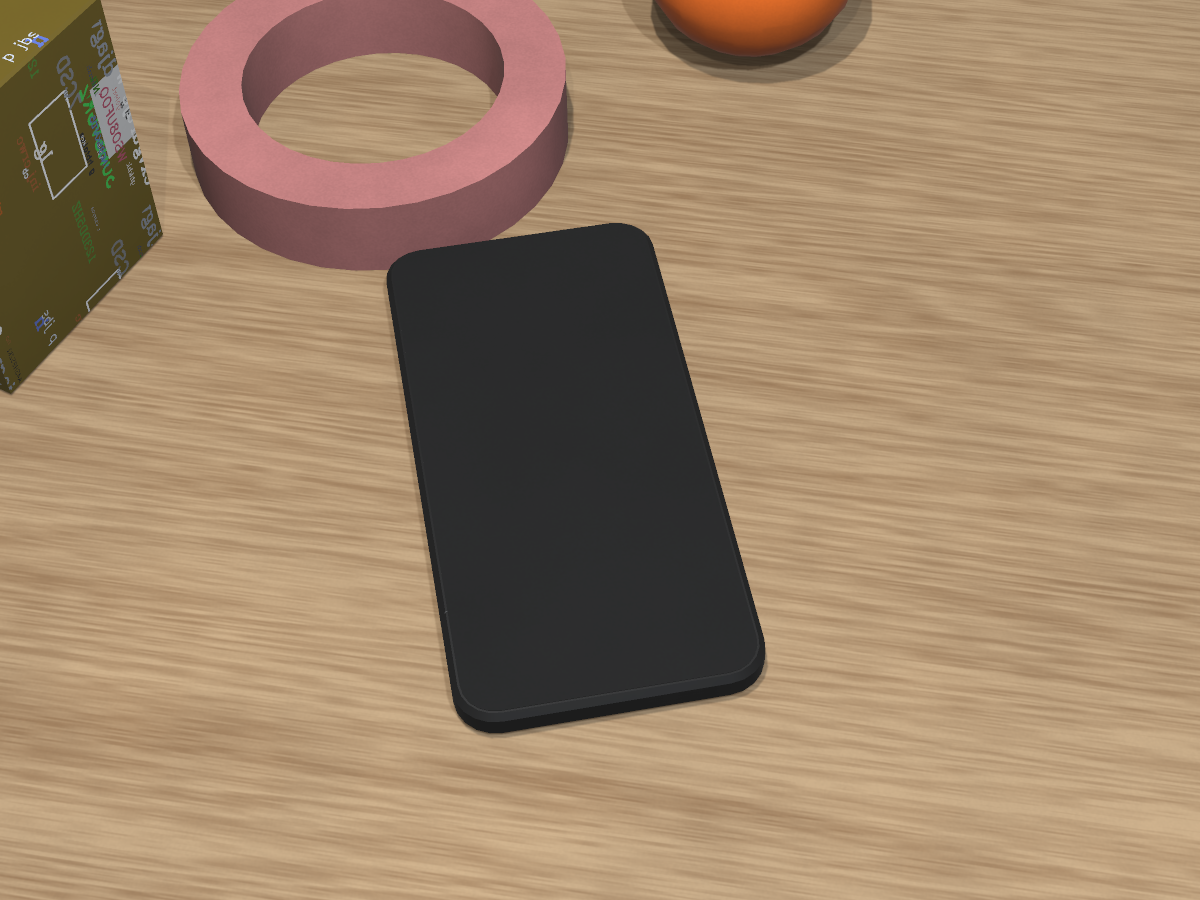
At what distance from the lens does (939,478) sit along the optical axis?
50.2cm

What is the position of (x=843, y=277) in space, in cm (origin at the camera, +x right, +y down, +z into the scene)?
(6.8, -4.8, 54.7)

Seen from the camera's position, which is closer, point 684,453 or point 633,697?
point 633,697

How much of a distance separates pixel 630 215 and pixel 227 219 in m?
0.115

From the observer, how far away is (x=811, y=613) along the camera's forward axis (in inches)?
18.75

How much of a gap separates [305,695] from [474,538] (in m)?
0.056

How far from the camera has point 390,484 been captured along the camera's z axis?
1.652ft

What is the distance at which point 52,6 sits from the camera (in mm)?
492

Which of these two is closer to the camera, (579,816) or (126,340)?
(579,816)

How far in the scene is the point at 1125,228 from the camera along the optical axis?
55.7 centimetres

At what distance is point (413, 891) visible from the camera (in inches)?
17.01

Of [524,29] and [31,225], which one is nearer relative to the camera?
[31,225]

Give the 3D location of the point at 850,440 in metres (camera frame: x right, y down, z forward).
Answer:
(0.065, -0.002, 0.510)

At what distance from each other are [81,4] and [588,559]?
0.189m

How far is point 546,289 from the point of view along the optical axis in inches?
21.03

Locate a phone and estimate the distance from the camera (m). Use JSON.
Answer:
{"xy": [567, 482], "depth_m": 0.492}

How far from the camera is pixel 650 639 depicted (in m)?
0.463

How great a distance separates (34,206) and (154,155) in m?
0.084
